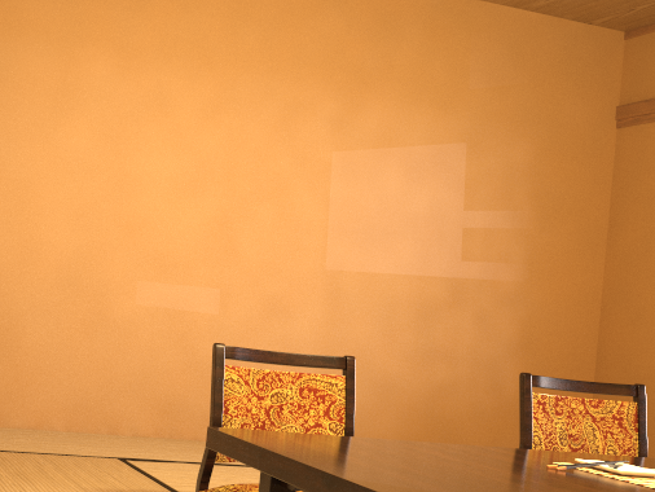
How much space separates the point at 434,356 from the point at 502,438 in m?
0.63

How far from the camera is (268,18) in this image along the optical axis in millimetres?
5899

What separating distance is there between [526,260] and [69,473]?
10.6 ft

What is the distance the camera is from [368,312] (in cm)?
610

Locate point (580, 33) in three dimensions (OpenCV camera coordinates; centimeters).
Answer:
(143, -121, 671)

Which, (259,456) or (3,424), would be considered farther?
(3,424)

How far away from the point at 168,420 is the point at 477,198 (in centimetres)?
210

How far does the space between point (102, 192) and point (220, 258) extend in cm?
69

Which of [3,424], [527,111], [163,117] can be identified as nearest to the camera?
[3,424]

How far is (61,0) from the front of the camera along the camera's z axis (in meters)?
5.45

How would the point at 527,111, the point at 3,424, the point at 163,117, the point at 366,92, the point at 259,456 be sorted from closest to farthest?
the point at 259,456, the point at 3,424, the point at 163,117, the point at 366,92, the point at 527,111

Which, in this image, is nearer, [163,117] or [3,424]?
[3,424]

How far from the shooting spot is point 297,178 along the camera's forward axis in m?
5.95

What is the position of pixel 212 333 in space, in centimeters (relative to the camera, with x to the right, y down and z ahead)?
(-58, 44, 573)

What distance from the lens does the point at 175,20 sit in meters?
5.69

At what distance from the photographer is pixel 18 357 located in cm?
532

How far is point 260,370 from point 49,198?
7.32ft

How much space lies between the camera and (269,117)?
5890mm

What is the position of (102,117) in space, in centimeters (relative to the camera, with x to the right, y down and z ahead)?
(-109, -63, 552)

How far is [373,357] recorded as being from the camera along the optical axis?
20.0 ft

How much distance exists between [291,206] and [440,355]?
117 centimetres

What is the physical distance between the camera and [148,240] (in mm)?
5603

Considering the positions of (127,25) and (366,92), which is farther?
(366,92)
